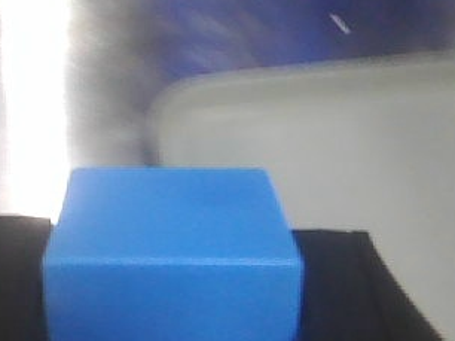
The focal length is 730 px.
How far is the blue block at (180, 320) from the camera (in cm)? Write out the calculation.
True size ≈ 3.1 cm
Edge pixels: (48, 320), (296, 320)
Apparent size = 296 - 48 = 248 px
Depth = focal length · true size / apparent size = 730 · 3.1 / 248 = 9.1 cm
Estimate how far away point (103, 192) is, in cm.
10.6
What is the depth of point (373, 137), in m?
0.349
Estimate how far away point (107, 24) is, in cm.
36.8
